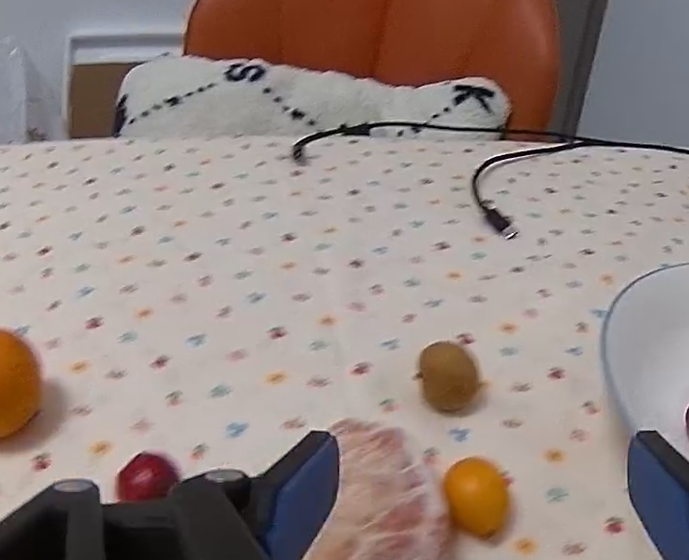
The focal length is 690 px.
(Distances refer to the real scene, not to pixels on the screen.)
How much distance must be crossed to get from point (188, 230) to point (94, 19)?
1.412 metres

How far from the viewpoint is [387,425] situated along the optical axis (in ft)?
0.815

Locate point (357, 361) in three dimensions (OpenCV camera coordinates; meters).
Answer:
(0.005, 0.036, 0.304)

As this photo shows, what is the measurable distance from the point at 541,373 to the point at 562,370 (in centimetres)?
1.1

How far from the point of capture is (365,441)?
0.804 ft

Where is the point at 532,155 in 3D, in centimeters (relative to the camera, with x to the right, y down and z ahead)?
(14.7, -9.9, 52.6)

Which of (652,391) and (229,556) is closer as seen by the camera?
(229,556)

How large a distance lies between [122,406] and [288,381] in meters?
0.072

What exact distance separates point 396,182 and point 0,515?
327mm

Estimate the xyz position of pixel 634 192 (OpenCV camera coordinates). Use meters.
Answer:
(0.215, -0.066, 0.482)

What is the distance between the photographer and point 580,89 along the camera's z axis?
5.883ft

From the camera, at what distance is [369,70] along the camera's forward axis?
886mm

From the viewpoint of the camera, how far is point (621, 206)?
0.459m

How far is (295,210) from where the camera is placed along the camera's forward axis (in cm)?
41.8

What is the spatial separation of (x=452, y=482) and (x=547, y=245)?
0.718ft

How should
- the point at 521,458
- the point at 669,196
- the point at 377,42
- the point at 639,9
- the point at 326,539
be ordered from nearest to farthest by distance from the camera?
the point at 326,539 → the point at 521,458 → the point at 669,196 → the point at 377,42 → the point at 639,9

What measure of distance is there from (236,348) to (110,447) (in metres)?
0.078

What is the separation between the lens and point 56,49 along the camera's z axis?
1568 mm

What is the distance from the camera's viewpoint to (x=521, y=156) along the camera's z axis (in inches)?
20.39

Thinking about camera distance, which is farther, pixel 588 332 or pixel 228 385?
pixel 588 332

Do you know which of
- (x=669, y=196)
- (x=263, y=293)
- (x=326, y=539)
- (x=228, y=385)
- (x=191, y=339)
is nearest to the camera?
(x=326, y=539)

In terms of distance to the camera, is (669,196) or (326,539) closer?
(326,539)

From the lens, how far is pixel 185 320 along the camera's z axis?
0.321m
